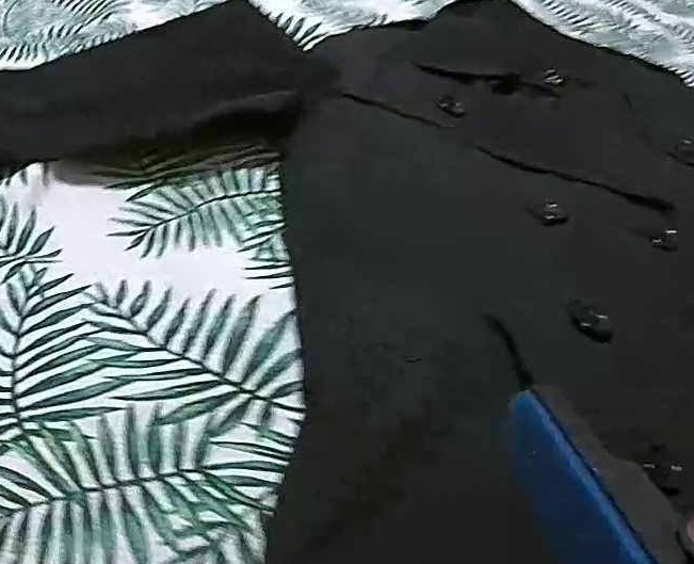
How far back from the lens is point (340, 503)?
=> 209mm.
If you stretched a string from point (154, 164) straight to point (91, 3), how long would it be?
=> 285mm.
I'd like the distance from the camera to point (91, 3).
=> 546mm.
